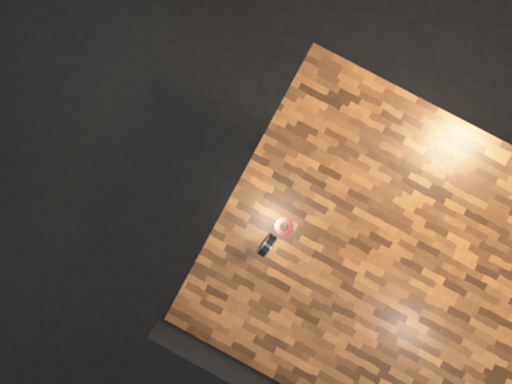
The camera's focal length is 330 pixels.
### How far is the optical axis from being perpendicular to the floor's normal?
approximately 87°

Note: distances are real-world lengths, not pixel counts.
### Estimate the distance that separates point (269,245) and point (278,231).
approximately 9 cm

